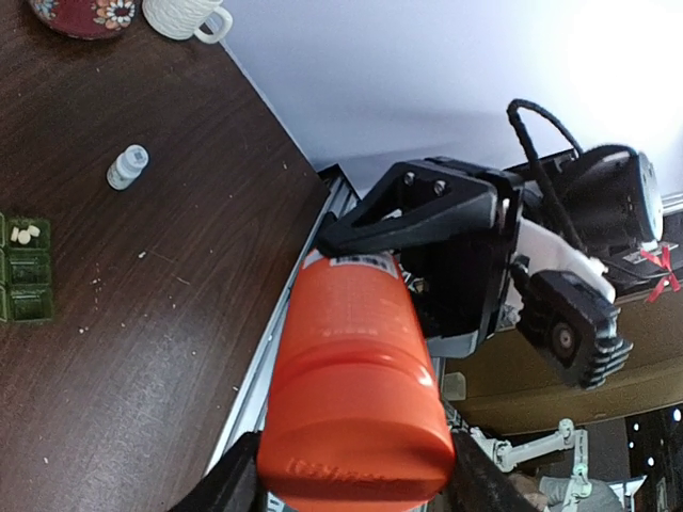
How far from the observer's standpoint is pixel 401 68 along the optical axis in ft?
1.764

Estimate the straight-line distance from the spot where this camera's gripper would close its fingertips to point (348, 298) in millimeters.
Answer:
47

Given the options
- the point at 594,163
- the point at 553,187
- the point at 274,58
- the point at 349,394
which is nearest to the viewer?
the point at 349,394

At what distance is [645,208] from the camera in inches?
6.22

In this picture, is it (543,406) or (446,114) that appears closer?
(446,114)

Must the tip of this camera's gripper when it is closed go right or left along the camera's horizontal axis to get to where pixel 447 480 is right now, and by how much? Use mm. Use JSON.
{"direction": "right", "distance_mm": 23}

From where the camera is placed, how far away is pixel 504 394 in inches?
98.38

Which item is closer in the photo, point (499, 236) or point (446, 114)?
point (499, 236)

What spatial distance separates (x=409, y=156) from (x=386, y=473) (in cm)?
64.1

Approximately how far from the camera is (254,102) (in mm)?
545

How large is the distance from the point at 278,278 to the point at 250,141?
8.57 inches

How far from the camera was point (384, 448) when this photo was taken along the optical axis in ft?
0.237

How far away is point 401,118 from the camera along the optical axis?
23.71 inches

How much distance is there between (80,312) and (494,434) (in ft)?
10.622

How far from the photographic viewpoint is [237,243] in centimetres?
45.2

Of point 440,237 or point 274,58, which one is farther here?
point 274,58

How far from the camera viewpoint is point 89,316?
26.8 centimetres

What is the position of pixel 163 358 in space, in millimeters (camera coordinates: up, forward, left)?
(-93, 324, 190)

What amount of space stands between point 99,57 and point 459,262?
1.494 ft

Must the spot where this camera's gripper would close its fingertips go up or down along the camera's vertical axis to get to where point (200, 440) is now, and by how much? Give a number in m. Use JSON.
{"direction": "down", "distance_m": 0.131}

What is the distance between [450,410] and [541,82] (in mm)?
774

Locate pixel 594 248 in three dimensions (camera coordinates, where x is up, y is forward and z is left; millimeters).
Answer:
(12, 195, -157)

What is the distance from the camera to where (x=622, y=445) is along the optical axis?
2.504m

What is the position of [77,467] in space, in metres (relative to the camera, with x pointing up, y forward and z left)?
(-0.173, 0.215, 0.236)

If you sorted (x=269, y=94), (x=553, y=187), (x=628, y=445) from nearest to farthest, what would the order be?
(x=553, y=187)
(x=269, y=94)
(x=628, y=445)

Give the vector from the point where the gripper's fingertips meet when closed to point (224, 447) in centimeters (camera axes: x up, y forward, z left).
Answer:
(-14.9, 25.9, 14.3)

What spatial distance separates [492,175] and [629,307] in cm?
294.6
